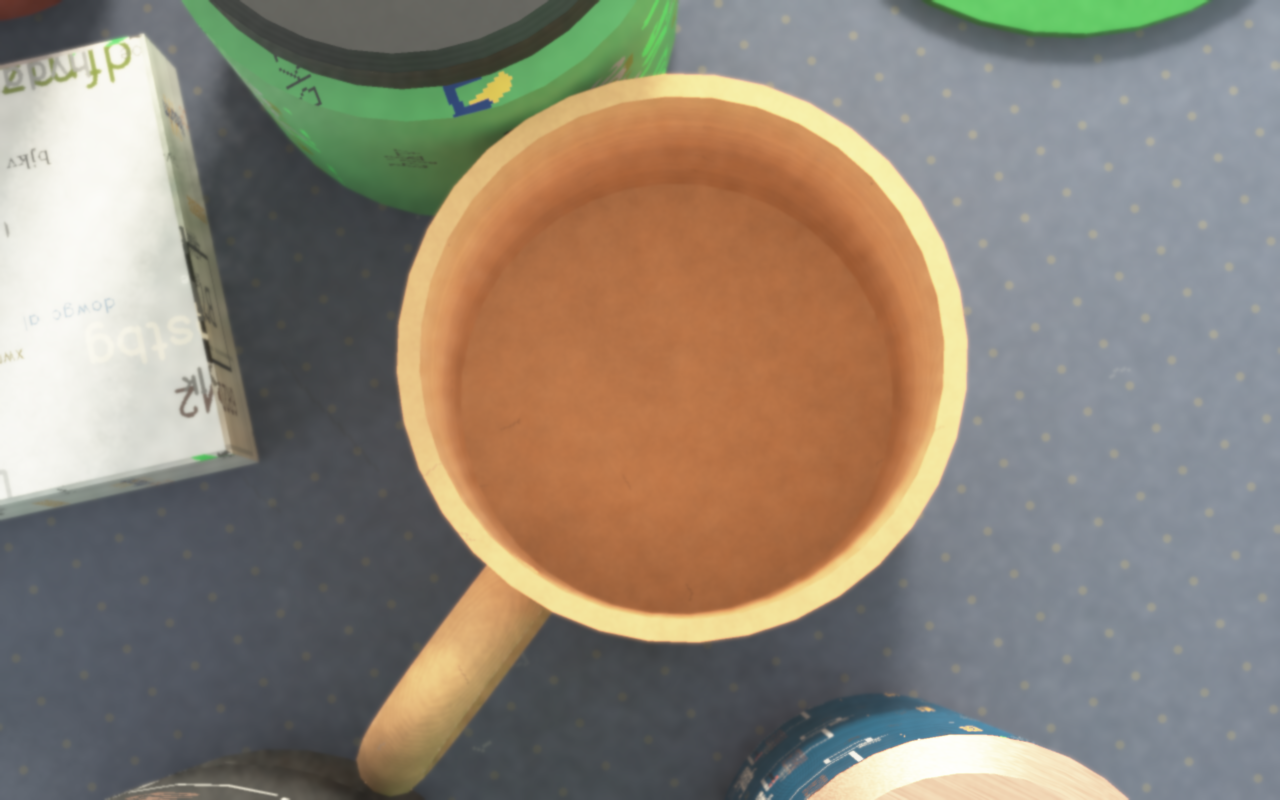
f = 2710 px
depth at the mug at pixel (665,380) (mm)	440
line length the mug at pixel (665,380) to the spot at (74,139) (mm)	101
the spot at (915,615) distance from viewpoint (mm)	441
distance between the spot at (825,417) and the spot at (567,722) (mm)	65
